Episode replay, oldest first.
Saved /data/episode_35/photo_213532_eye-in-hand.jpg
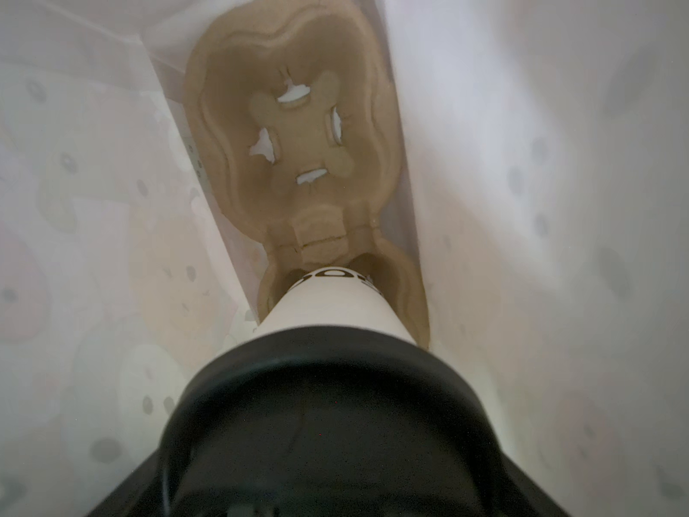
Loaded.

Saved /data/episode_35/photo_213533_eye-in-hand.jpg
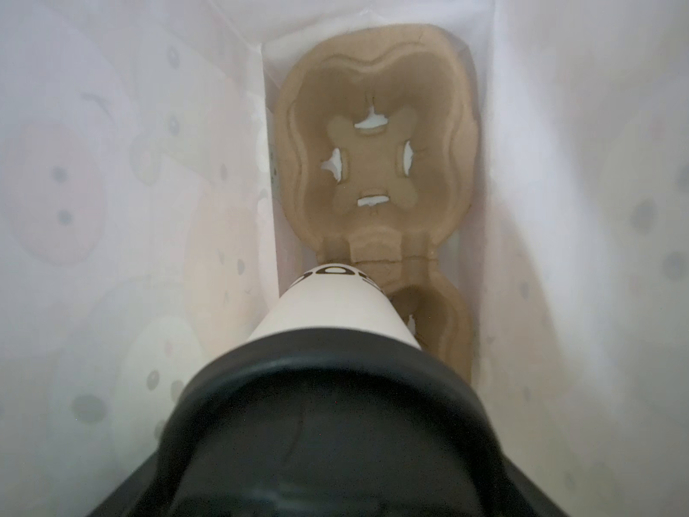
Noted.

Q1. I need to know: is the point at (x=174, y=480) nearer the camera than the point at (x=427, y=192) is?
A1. yes

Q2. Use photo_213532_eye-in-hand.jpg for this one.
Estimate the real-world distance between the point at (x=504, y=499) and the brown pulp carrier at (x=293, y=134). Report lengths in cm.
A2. 15.9cm

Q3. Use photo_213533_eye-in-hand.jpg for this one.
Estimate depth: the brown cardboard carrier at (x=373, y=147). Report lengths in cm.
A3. 17.7cm

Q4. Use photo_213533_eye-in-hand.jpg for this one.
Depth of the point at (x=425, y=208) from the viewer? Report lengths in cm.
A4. 16.9cm

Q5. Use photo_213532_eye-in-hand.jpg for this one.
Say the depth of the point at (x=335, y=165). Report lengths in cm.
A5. 16.3cm

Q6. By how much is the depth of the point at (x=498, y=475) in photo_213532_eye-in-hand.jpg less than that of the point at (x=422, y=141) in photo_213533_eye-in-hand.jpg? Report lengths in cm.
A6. 10.2cm

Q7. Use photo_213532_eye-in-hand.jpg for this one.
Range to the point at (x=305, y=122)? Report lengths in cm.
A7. 15.4cm

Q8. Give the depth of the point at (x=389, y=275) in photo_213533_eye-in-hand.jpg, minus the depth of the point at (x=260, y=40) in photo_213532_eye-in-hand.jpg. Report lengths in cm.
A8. 4.6cm

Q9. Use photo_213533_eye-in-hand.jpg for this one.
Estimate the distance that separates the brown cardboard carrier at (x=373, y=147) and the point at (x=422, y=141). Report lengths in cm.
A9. 2.8cm

